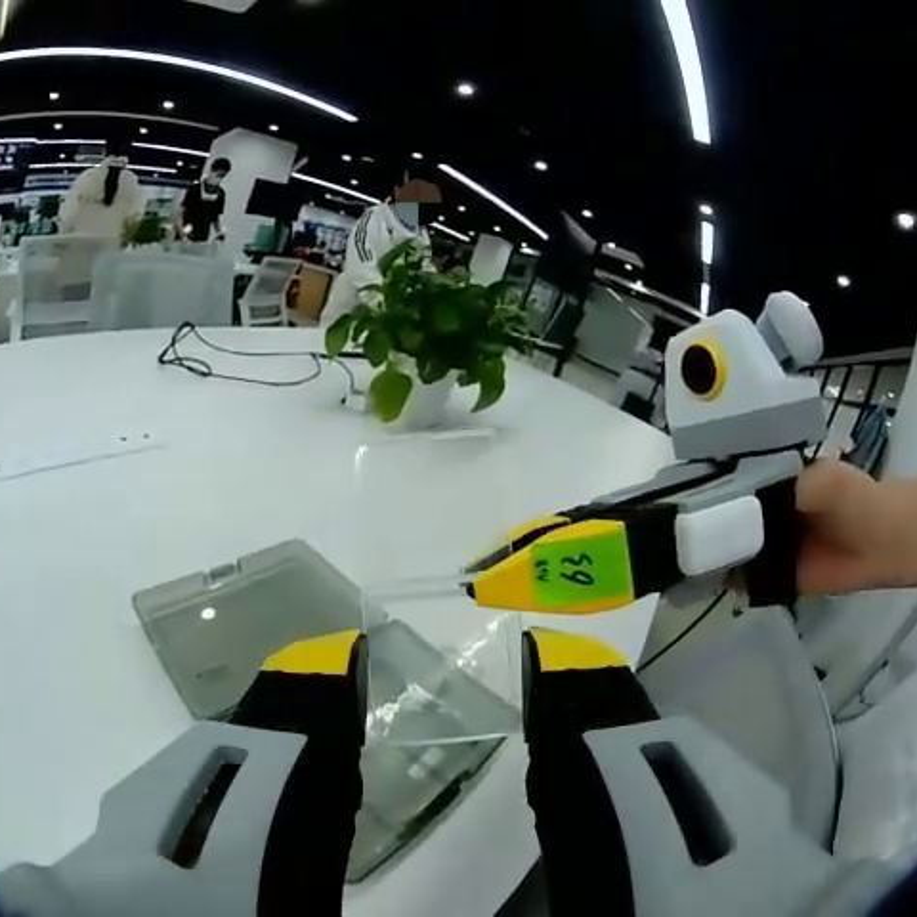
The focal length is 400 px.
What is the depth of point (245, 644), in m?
0.23
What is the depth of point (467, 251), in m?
5.05
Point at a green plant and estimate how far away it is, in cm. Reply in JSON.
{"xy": [451, 323], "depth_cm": 58.8}
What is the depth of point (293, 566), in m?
0.31
